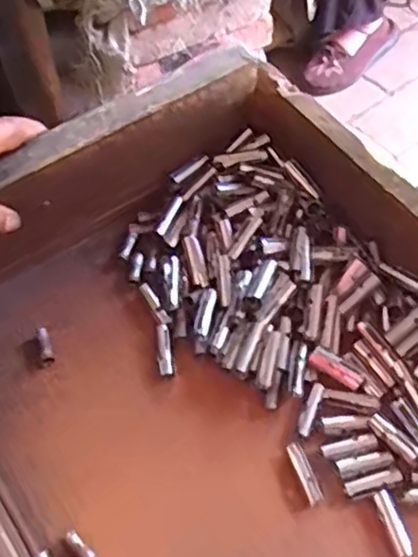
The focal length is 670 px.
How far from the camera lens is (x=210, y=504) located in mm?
432

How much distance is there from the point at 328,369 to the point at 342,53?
92.1 centimetres

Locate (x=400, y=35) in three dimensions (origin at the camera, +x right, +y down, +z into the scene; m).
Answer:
(0.383, -0.486, 1.291)

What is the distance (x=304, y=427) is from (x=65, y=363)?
0.168 m

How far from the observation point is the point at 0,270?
0.488 m

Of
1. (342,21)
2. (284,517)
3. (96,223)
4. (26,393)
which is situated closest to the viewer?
(284,517)

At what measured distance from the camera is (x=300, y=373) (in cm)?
45.3

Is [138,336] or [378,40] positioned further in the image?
[378,40]

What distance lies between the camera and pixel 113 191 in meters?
0.501

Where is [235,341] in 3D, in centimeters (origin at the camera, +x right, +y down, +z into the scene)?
(1.8, 4.3, 46.5)

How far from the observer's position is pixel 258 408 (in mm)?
457

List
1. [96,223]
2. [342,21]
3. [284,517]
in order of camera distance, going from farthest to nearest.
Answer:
[342,21] > [96,223] > [284,517]

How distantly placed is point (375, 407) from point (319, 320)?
6.7cm

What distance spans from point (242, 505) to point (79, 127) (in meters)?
0.262

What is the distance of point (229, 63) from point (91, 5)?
1.446ft

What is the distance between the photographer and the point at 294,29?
1.242 m

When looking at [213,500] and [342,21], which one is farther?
[342,21]

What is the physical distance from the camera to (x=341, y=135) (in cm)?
46.8

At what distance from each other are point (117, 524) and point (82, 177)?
0.737ft

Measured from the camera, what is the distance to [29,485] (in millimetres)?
442

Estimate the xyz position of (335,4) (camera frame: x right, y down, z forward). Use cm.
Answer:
(22.1, -48.0, 112.8)

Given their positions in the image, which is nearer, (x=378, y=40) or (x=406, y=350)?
(x=406, y=350)

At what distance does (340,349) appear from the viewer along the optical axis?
46.6cm
